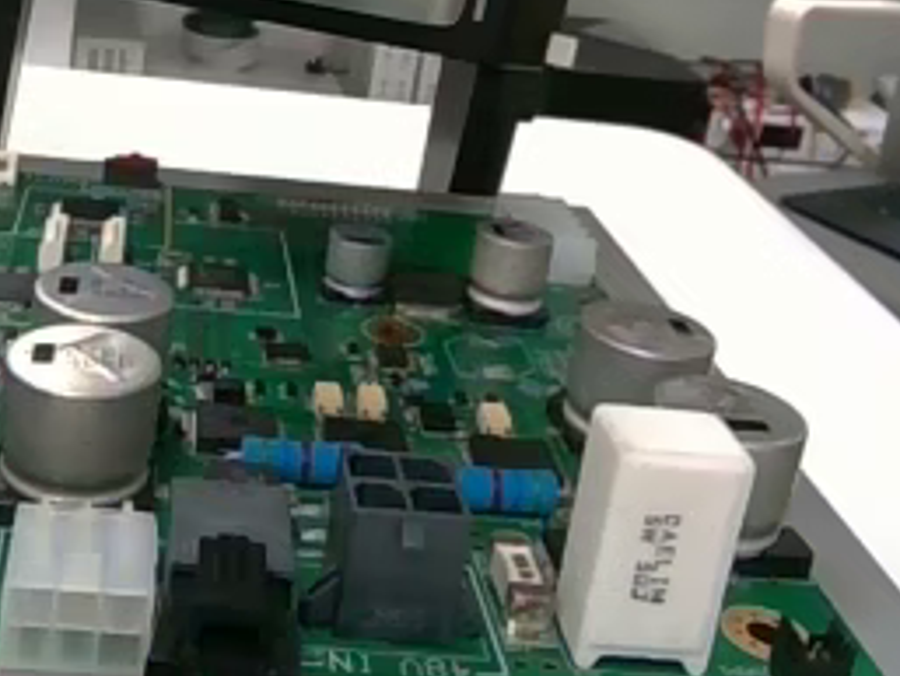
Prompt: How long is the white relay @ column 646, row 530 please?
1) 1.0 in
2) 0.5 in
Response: 1

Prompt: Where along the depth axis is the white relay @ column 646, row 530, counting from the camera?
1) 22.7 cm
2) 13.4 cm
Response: 2

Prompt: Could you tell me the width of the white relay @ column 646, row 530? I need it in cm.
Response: 1.6 cm

